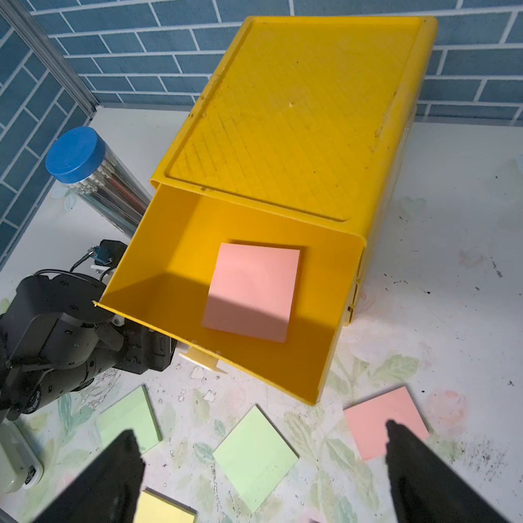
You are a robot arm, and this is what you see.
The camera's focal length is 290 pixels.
Direction check: does moving the blue lid to the light green sticky note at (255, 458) mean going left or right in the image?
Answer: right
Is the light green sticky note narrow enough to go between the gripper's fingers at their full opening of 10 cm?
Answer: yes
in the photo, does the light green sticky note have to go down or up to get to the blue lid?
Answer: up
